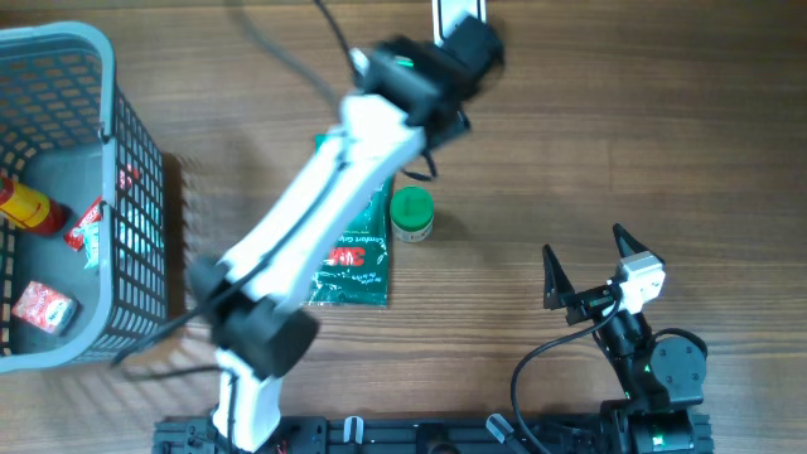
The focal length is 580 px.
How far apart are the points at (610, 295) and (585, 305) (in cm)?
3.4
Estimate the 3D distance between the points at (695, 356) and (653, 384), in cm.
5.1
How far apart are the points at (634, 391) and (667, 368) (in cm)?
8.5
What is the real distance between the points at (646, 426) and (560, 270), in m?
0.195
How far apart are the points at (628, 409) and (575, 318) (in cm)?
11.6
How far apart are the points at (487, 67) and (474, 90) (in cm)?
2.5
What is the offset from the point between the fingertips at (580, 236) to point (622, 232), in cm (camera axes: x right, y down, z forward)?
5.0, -0.5, -1.1
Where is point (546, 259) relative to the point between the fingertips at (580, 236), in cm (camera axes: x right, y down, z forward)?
-4.6, 2.9, -0.9
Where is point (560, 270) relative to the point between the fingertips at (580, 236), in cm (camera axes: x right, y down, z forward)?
-3.7, 4.1, -4.1
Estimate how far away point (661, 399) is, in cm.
59.3
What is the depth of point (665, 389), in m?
0.583
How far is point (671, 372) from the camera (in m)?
0.581
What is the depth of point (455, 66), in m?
0.541
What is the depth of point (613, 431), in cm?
65.7
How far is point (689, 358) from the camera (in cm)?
58.6
